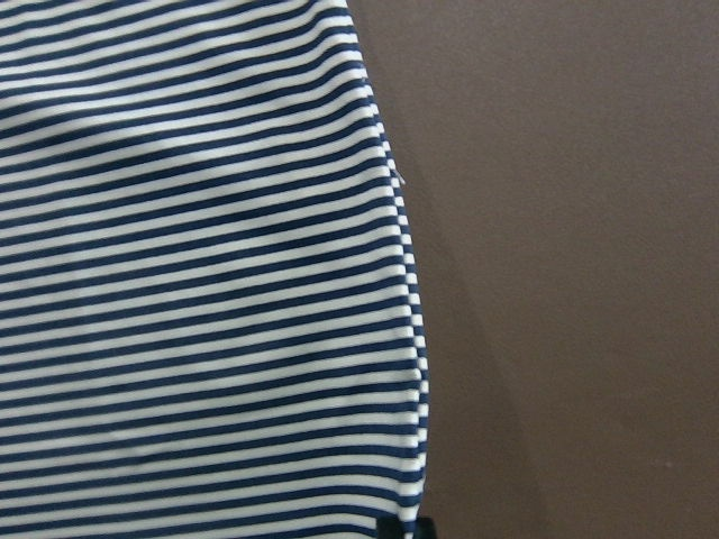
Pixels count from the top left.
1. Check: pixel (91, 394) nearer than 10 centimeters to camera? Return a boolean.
false
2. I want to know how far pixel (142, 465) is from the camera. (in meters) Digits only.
0.171
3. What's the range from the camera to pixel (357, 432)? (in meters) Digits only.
0.162
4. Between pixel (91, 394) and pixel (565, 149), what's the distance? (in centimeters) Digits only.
17.8
